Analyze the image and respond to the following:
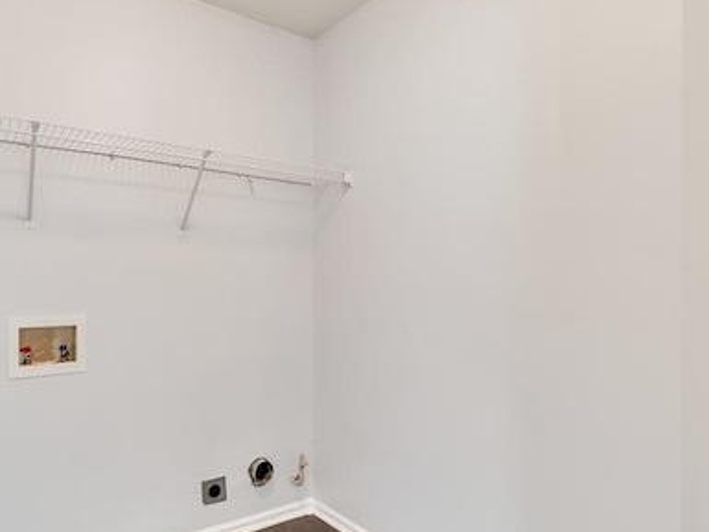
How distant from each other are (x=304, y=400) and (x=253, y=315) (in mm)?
520

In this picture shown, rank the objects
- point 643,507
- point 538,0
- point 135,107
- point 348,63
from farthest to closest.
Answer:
1. point 348,63
2. point 135,107
3. point 538,0
4. point 643,507

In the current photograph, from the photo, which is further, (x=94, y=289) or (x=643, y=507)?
(x=94, y=289)

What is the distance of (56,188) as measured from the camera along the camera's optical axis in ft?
5.65

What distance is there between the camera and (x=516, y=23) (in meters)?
1.61

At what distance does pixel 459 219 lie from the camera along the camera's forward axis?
1.77 m

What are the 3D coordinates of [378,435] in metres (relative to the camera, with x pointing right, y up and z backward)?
(0.09, -0.72, -2.09)

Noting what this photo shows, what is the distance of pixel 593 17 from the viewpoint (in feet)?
4.66

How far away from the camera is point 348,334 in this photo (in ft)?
7.38

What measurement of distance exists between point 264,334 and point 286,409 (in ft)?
1.29

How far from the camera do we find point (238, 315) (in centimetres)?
219

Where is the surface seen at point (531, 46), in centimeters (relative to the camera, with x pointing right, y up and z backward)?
(53, 67, -157)

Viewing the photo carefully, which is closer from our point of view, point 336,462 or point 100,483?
point 100,483

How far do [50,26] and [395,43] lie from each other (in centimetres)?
132

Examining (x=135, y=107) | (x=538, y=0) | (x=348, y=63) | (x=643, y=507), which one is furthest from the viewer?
(x=348, y=63)

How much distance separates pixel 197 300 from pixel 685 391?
168 cm

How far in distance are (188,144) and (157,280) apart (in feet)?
1.97

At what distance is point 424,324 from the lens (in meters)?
1.89

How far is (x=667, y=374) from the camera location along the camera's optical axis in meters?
1.27

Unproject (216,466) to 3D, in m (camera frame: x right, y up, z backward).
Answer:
(-0.62, -0.89, -2.11)

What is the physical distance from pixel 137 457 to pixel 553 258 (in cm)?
171

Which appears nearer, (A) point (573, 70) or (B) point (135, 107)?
(A) point (573, 70)

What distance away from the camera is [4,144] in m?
1.61
